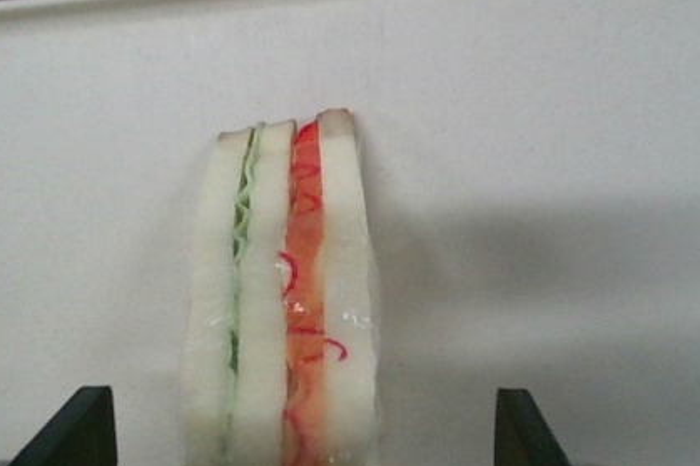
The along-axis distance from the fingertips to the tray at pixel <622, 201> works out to 68 mm.
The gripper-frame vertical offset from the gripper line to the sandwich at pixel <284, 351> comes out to 16 mm up.
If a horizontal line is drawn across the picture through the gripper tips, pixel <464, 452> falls below it.
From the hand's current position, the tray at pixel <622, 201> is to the right.
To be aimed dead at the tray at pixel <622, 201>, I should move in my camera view up.
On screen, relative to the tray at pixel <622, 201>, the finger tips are lower.
